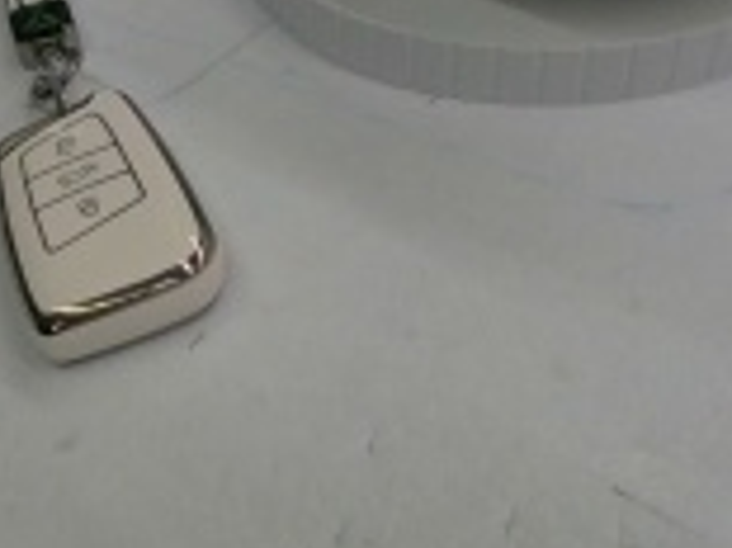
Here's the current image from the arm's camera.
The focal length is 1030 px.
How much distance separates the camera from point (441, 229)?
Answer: Point (441, 229) sits about 8.7 inches away.
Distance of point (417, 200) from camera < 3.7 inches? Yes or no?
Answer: no
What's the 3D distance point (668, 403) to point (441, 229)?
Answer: Estimated: 2.4 inches.
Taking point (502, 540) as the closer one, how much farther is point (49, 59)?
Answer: 3.5 inches, approximately.
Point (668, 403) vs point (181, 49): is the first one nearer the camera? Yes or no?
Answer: yes
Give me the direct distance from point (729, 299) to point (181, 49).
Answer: Just about 5.9 inches.
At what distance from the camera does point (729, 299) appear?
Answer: 8.0 inches from the camera.
